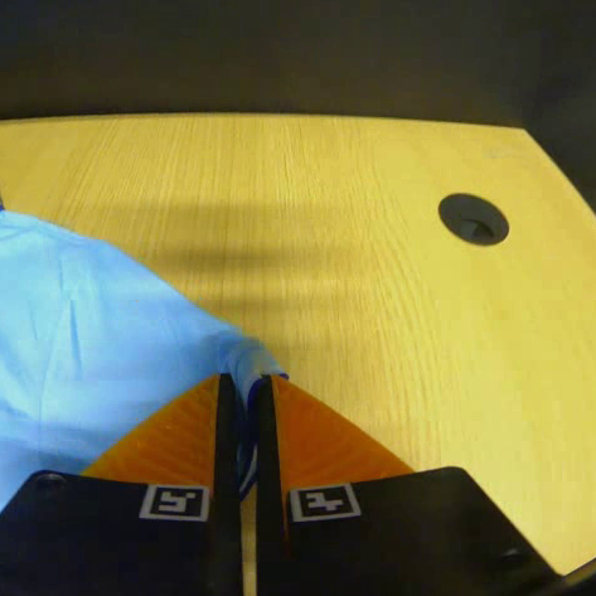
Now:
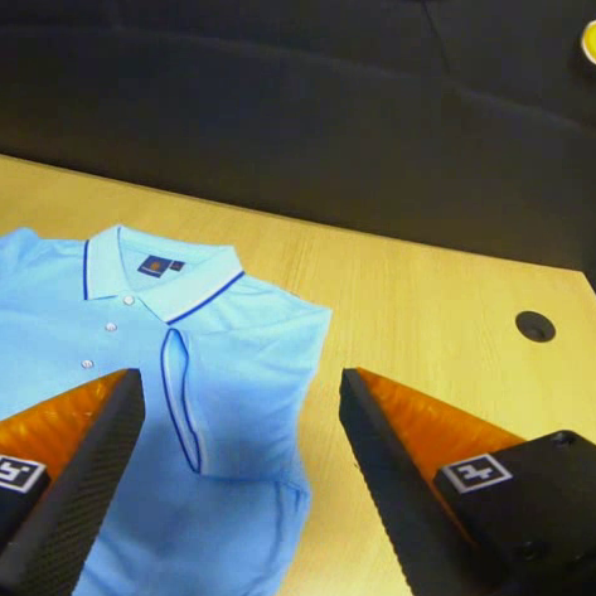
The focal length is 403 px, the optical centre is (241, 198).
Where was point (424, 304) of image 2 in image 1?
[273, 205]
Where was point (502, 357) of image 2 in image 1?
[425, 270]
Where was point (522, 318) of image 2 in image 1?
[448, 206]
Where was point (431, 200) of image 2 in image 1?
[258, 50]
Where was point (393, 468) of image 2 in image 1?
on the gripper
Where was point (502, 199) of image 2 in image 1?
[370, 31]
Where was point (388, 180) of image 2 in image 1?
[180, 32]
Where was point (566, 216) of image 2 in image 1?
[481, 49]
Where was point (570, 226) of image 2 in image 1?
[490, 65]
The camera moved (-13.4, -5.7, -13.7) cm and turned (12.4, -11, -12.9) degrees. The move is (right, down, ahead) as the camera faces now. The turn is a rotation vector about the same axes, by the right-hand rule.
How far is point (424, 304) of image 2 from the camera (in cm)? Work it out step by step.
Match in image 1: (273, 205)
Lens distortion: too large to triangulate
Estimated depth ~ 39.4 cm
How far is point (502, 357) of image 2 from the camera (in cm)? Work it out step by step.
Match in image 1: (425, 270)
Lens distortion: too large to triangulate
Estimated depth ~ 31.6 cm
